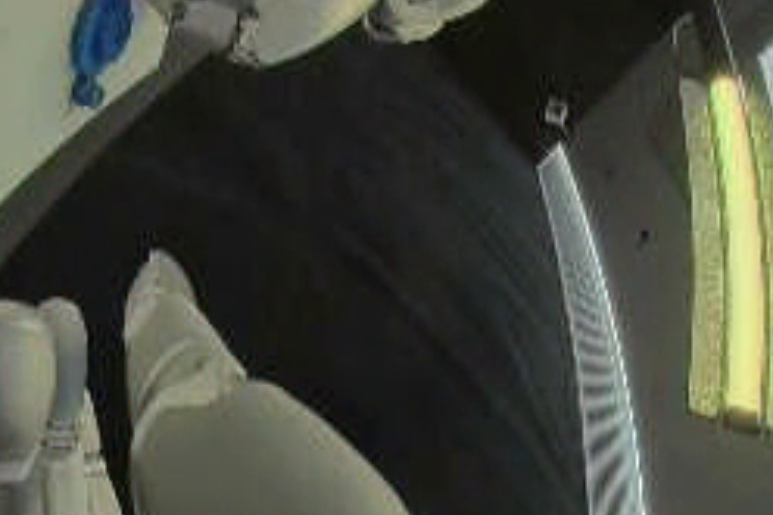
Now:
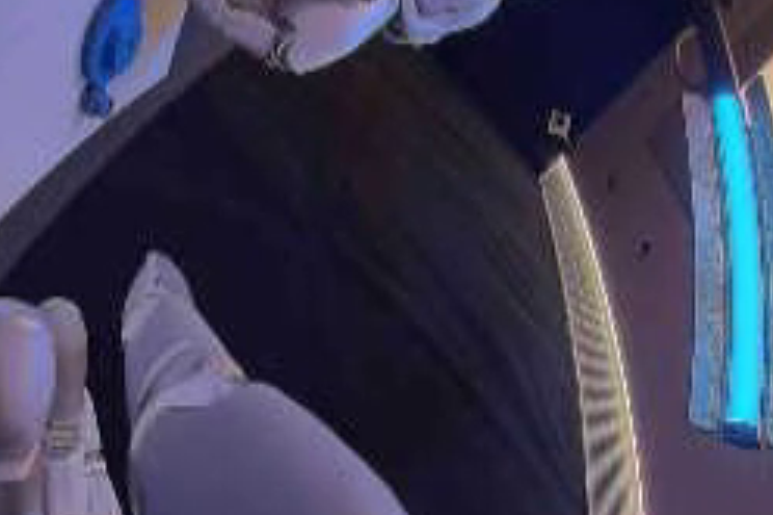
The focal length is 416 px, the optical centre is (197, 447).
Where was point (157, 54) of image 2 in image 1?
[147, 46]
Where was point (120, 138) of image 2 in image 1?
[111, 131]
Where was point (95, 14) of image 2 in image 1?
[83, 5]
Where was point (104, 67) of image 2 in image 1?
[94, 58]
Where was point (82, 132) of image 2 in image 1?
[73, 125]
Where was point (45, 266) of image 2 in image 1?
[38, 262]
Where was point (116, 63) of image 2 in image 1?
[106, 55]
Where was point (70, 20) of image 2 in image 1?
[58, 12]
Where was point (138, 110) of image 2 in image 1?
[130, 102]
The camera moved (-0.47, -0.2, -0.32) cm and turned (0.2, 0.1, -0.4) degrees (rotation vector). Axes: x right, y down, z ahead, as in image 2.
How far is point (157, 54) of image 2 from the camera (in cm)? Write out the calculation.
Match in image 1: (147, 46)
Lens distortion: too large to triangulate
Estimated depth ≈ 32.8 cm
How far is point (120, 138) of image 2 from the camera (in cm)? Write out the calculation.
Match in image 1: (111, 131)
Lens distortion: too large to triangulate
Estimated depth ≈ 38.0 cm
